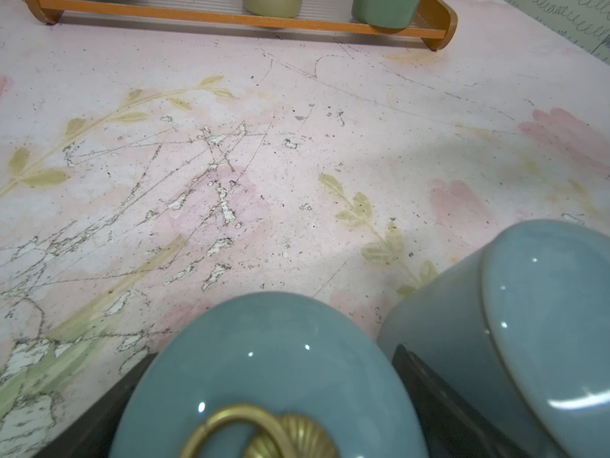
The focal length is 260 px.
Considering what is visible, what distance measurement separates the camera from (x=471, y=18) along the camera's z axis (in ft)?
1.532

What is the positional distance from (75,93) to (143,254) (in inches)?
6.81

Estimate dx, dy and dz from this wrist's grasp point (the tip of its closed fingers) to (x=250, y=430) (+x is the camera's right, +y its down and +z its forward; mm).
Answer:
(-3, -6, -39)

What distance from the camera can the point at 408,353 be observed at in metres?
0.094

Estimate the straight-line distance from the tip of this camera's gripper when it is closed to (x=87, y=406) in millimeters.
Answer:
99

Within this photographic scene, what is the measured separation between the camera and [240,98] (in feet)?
0.806

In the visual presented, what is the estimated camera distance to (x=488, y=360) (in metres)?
0.083

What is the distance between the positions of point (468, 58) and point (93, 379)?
1.686 feet

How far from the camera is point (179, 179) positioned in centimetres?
18.5

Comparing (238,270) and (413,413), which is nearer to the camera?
(413,413)

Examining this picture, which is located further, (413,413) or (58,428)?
(58,428)

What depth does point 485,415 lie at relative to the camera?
86 millimetres

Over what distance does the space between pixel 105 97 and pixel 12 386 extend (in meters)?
0.211

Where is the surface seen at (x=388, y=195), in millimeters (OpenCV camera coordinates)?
(67, -26, 219)

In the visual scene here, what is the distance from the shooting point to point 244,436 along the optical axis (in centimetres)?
5.7

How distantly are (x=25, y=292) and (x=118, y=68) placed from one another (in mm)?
213

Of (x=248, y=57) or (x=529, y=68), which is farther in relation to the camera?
(x=529, y=68)

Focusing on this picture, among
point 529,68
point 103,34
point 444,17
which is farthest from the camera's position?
point 529,68

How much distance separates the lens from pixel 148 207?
168 millimetres

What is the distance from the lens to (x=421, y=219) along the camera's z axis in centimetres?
21.2

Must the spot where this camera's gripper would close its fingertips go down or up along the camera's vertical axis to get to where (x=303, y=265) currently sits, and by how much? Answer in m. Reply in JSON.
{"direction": "up", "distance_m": 0.026}

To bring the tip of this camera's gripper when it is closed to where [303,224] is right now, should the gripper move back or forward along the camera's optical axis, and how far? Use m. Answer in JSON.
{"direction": "forward", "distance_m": 0.092}

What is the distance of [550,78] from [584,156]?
16.1 cm

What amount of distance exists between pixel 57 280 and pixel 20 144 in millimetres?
120

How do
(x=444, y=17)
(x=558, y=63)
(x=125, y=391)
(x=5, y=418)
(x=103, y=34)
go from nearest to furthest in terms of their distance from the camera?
(x=125, y=391)
(x=5, y=418)
(x=103, y=34)
(x=444, y=17)
(x=558, y=63)

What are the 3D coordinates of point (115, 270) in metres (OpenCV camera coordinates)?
(-0.114, 0.023, 0.144)

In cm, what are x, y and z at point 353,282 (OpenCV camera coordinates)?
(3.1, 3.2, 17.3)
